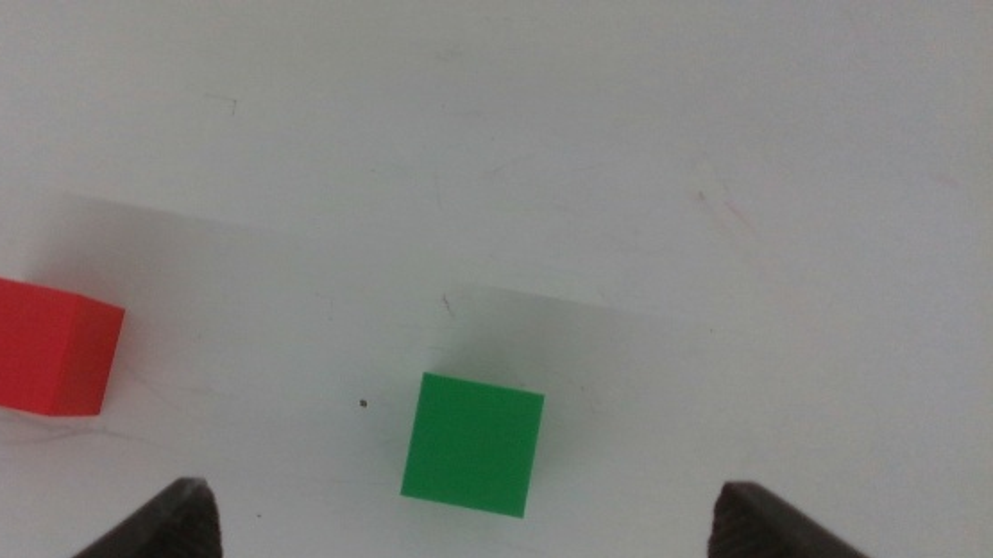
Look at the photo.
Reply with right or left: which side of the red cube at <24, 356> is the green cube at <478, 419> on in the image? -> right
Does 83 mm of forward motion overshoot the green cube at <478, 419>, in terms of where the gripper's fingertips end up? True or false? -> False.
